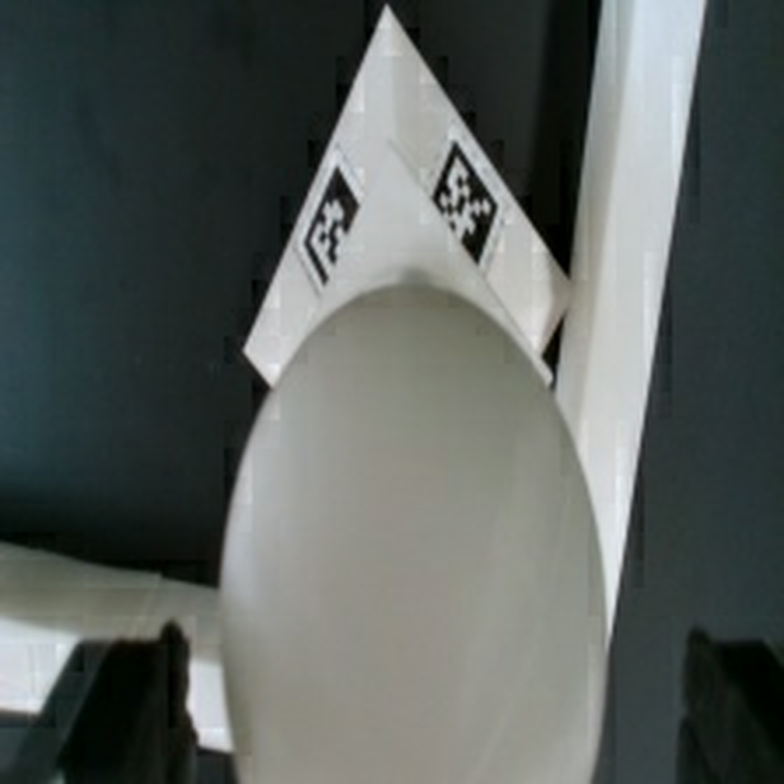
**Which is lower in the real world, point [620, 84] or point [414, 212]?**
The one that's lower is point [620, 84].

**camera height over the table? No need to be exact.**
The camera is 20cm above the table.

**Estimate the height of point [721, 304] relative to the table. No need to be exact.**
Point [721, 304] is 0cm above the table.

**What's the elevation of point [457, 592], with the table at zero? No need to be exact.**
Relative to the table, the height of point [457, 592] is 13cm.

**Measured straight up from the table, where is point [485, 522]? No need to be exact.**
Relative to the table, the height of point [485, 522] is 12cm.

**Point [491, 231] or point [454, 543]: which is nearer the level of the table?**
Of point [491, 231] and point [454, 543], point [491, 231] is lower.

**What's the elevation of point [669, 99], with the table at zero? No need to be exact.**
Point [669, 99] is 3cm above the table.

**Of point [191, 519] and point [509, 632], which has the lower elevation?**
The one that's lower is point [191, 519].

